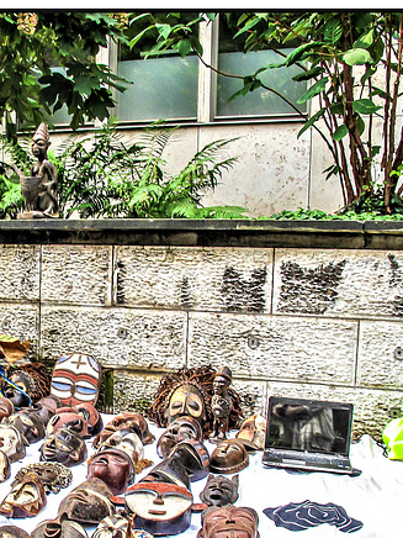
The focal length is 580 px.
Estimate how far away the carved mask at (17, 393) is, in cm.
479.5
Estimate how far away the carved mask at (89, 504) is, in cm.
270.7
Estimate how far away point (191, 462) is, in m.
3.354
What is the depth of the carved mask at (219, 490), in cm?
303.1
